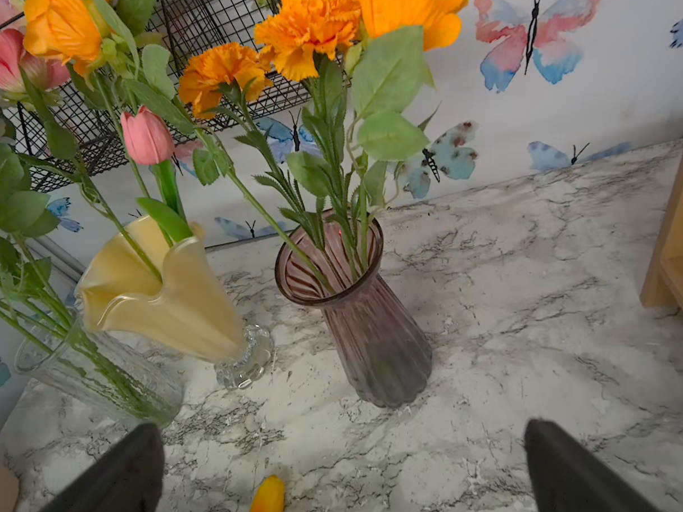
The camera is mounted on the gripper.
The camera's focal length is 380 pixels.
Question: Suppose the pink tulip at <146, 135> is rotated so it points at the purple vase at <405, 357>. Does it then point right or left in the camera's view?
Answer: right

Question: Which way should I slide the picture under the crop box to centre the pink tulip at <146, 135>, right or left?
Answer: right

